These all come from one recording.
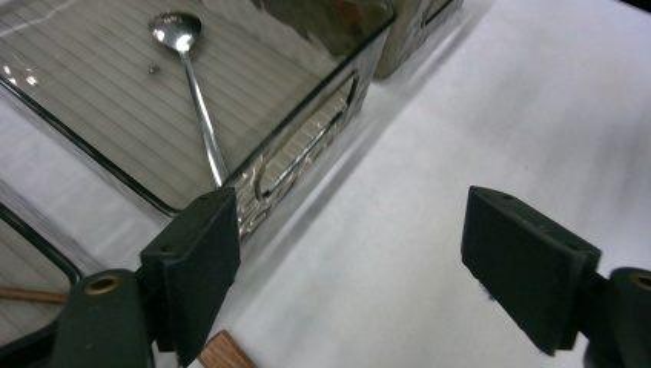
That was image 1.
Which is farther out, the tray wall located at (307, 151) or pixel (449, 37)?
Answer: Pixel (449, 37).
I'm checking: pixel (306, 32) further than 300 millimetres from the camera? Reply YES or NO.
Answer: NO.
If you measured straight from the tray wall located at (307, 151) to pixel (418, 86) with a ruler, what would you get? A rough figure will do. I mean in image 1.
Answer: Approx. 129 millimetres.
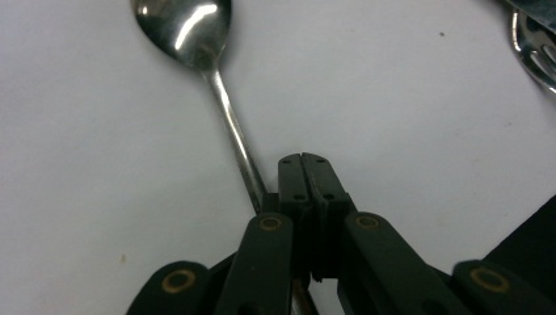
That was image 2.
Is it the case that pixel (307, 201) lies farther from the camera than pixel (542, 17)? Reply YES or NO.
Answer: NO.
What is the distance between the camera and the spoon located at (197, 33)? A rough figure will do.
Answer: Approx. 106 millimetres.
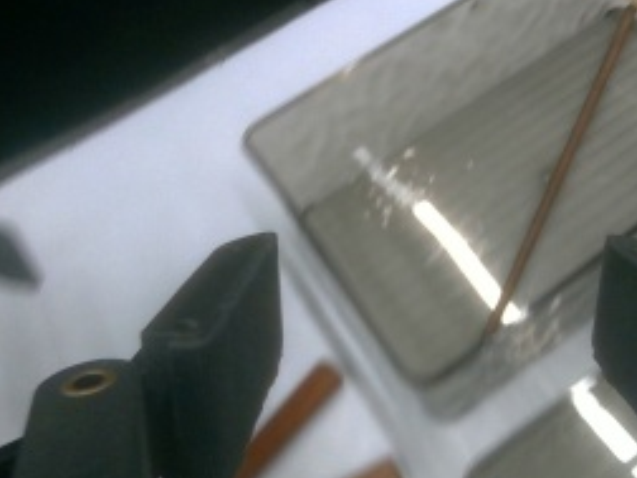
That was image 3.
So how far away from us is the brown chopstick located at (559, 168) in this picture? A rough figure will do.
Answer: Approx. 290 millimetres.
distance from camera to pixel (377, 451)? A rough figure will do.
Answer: Approx. 253 millimetres.
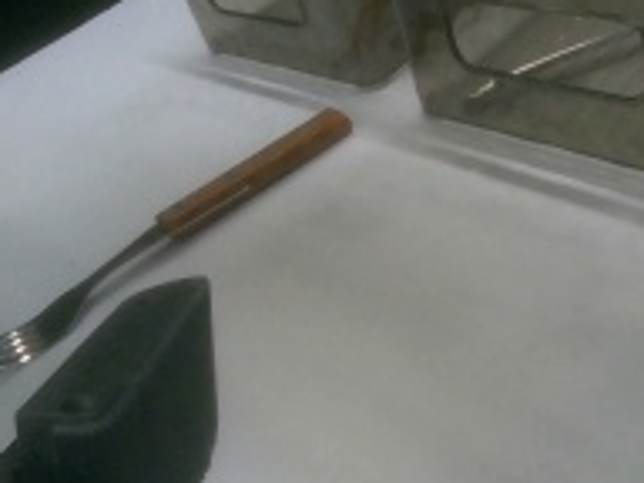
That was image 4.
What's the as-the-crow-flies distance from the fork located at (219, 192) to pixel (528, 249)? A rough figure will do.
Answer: Approx. 137 millimetres.
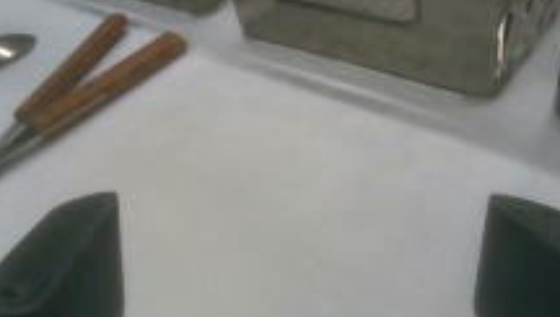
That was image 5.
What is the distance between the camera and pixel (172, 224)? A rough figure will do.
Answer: Approx. 238 millimetres.
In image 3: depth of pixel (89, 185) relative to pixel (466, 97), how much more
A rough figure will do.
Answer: Approx. 62 millimetres.
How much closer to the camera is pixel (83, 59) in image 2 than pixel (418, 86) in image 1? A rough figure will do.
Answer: 154 millimetres.
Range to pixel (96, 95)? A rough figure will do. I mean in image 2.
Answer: Approx. 107 millimetres.
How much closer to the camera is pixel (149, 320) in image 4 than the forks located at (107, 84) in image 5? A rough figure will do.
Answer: 218 millimetres.
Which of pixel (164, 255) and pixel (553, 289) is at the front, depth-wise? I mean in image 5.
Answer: Pixel (553, 289).
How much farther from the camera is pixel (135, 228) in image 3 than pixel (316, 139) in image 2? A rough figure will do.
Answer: 250 millimetres.
